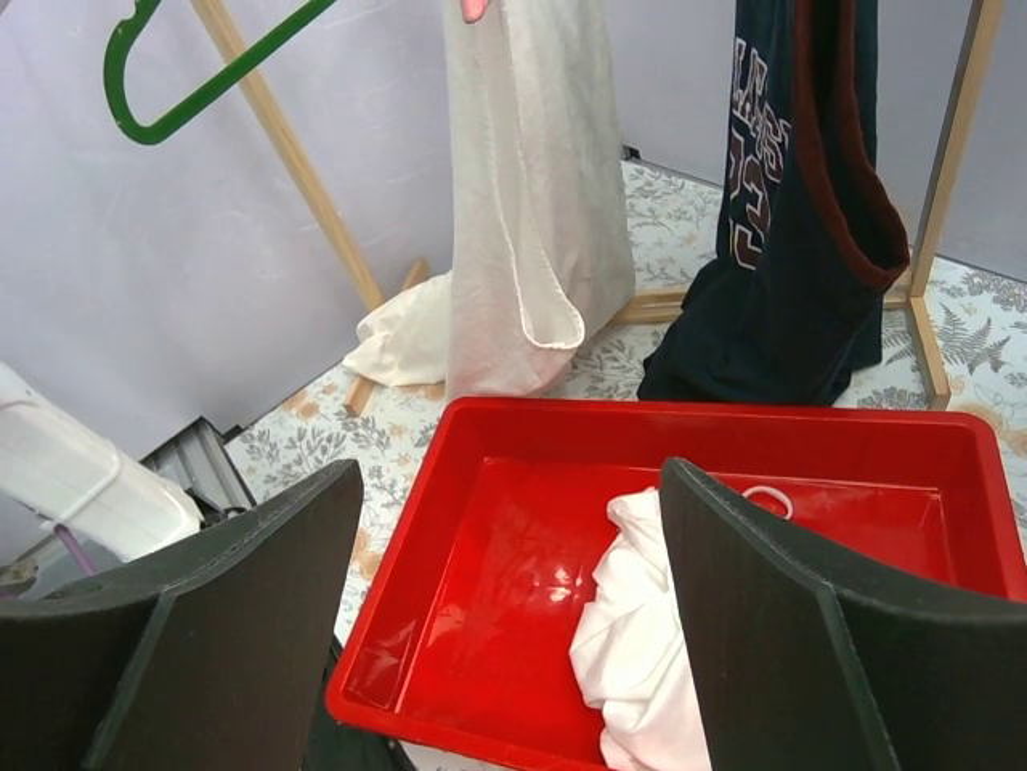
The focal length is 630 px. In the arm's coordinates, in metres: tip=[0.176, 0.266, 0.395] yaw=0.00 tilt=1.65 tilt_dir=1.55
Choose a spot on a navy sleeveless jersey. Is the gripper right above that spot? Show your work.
Navy sleeveless jersey: pixel (779, 322)
Spot straight below the gripper: below the picture
Gap right in the picture ≈ 0.136 m
Gap up in the picture ≈ 0.261 m
Picture right, in the arm's axes = (cos(yaw), sin(yaw)) = (cos(0.00), sin(0.00)) = (1.000, 0.000)
Picture up, in the arm's axes = (-sin(yaw), cos(yaw)) = (0.000, 1.000)
Move = gap right × picture right + gap up × picture up = 0.136 × (1.000, 0.000) + 0.261 × (0.000, 1.000) = (0.136, 0.261) m
Target = tip + move = (0.176, 0.266) + (0.136, 0.261) = (0.312, 0.527) m
Length of the move = √(0.136² + 0.261²) = 0.294 m
Lined up (within 0.02 m)? 0.294 ≥ 0.02, so no
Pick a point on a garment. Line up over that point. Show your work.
Garment: pixel (629, 654)
Spot straight below the gripper: below the picture
Gap right in the picture ≈ -0.012 m
Gap up in the picture ≈ 0.087 m
Picture right, in the arm's axes = (cos(yaw), sin(yaw)) = (cos(0.00), sin(0.00)) = (1.000, 0.000)
Picture up, in the arm's axes = (-sin(yaw), cos(yaw)) = (0.000, 1.000)
Move = gap right × picture right + gap up × picture up = -0.012 × (1.000, 0.000) + 0.087 × (0.000, 1.000) = (-0.012, 0.087) m
Target = tip + move = (0.176, 0.266) + (-0.012, 0.087) = (0.164, 0.353) m
Length of the move = √((-0.012)² + 0.087²) = 0.088 m
Lined up already (within 0.02 m)? 0.088 ≥ 0.02, so no
